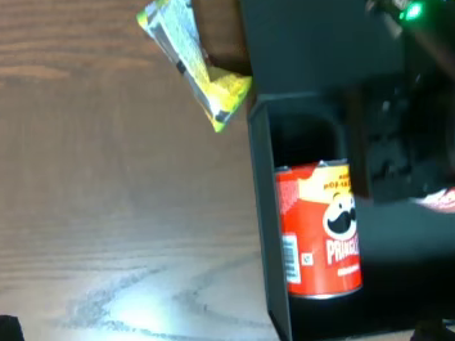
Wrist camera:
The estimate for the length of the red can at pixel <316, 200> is 9.8 cm.
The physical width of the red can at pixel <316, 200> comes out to 5.6 cm.
